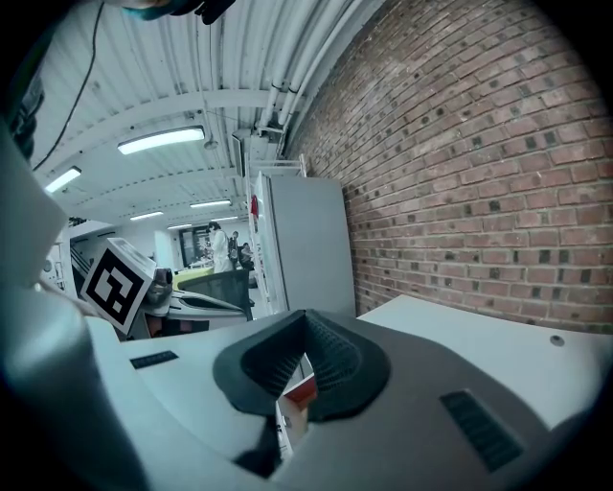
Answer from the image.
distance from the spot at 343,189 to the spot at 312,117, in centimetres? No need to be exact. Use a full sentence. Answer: Between the spot at 343,189 and the spot at 312,117, the distance is 99 cm.
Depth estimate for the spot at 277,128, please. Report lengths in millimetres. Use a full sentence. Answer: In camera coordinates, the spot at 277,128 has a depth of 1609 mm.
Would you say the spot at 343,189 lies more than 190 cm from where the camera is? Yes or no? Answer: no
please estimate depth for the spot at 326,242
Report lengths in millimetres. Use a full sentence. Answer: Seen from the camera, the spot at 326,242 lies at a depth of 913 mm.
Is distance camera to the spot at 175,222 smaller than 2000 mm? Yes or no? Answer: no
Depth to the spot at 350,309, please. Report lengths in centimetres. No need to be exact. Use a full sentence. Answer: Along the camera's viewing axis, the spot at 350,309 is 99 cm out.
